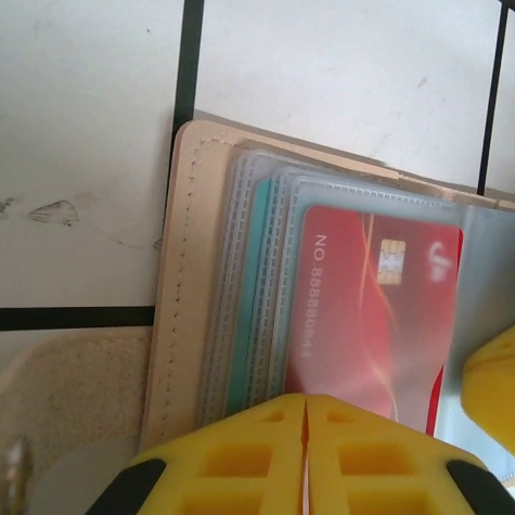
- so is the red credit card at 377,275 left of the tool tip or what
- no
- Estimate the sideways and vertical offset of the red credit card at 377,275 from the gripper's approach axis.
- Move the gripper 1.7 centimetres right and 2.3 centimetres up.
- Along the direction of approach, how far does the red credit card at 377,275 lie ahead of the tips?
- 2.1 centimetres or so.
